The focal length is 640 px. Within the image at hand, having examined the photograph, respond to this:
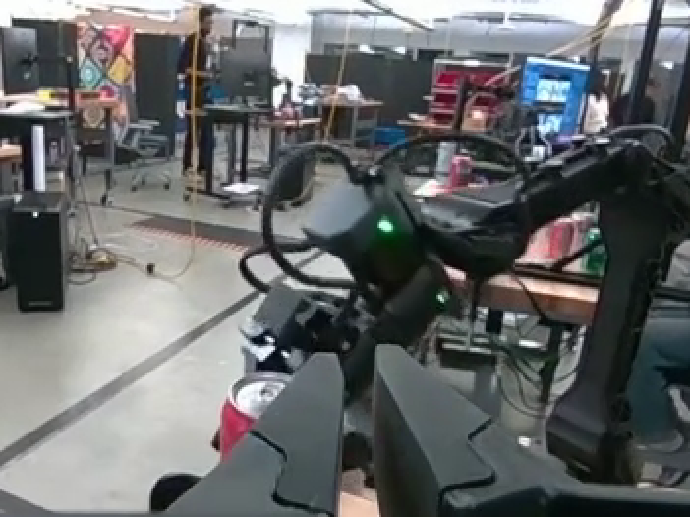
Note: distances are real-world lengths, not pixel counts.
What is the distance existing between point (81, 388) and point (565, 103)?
2.83 m

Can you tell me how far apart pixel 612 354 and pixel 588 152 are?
0.706ft

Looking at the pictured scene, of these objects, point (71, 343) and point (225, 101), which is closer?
point (71, 343)

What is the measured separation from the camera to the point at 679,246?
2.111ft

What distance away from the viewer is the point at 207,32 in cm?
539.0

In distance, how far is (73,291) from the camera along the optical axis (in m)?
3.69

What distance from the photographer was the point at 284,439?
0.07 metres

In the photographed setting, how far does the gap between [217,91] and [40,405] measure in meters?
3.71

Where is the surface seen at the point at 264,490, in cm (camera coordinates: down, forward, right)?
(2.3, 6.1, -0.8)

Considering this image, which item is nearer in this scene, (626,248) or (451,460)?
(451,460)

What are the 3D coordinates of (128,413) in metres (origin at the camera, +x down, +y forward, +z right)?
(0.629, 2.493, -0.878)

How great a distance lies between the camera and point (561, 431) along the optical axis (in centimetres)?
71.4

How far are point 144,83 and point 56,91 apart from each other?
3.594 ft

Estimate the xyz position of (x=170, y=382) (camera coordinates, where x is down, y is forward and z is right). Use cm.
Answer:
(55.5, 278.1, -78.7)

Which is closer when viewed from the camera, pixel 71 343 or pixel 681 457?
pixel 681 457

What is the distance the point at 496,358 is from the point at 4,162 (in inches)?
111.19

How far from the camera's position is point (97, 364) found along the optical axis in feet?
9.36

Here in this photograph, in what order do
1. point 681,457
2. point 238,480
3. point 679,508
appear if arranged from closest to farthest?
point 679,508
point 238,480
point 681,457

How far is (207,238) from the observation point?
16.363 feet

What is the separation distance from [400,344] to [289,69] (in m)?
5.64

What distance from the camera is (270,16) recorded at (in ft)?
18.40

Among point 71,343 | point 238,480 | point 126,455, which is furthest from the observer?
point 71,343

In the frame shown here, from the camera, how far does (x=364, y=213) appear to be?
433mm
